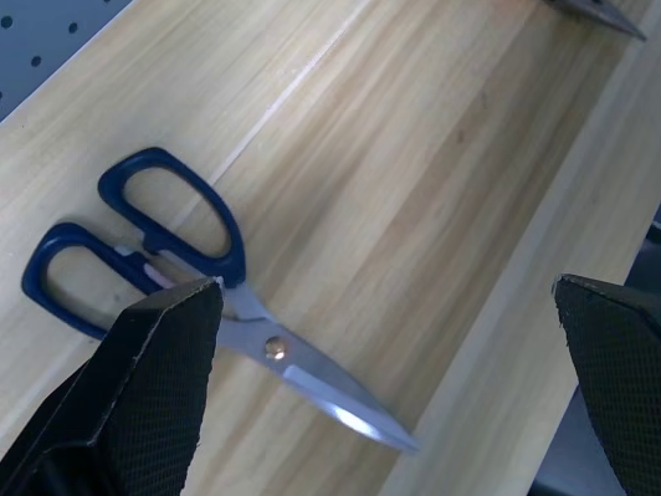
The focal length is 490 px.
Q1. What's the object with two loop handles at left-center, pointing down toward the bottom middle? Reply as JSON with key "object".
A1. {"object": "scissors"}

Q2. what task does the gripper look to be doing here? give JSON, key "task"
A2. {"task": "likely reaching to pick up the blue-handled scissors"}

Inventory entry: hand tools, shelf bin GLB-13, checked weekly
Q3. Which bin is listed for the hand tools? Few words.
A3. Bin GLB-13

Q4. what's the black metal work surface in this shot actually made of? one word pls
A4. Wood

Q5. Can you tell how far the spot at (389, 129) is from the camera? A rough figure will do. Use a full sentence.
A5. In camera coordinates, the spot at (389, 129) has a depth of 25 centimetres.

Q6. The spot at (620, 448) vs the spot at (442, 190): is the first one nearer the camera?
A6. yes

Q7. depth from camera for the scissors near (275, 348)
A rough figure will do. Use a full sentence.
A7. The range from the camera to the scissors near (275, 348) is 21 centimetres.

